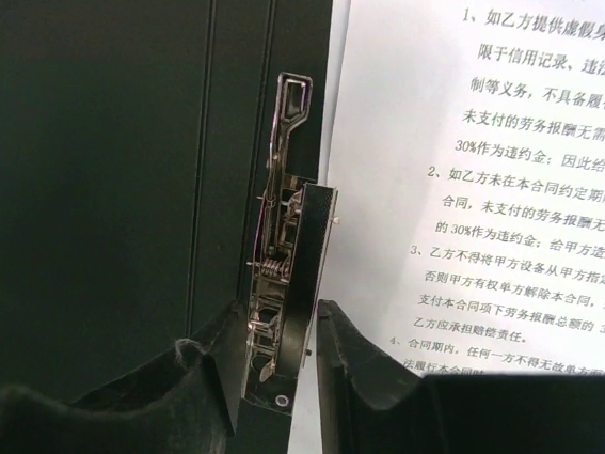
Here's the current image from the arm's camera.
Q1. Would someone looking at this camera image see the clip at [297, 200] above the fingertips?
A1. Yes.

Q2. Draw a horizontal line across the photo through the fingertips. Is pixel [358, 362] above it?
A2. No.

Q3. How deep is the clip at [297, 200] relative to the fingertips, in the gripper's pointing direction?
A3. The clip at [297, 200] lies ahead of the gripper tips, along the gripper axis, by 33 mm.

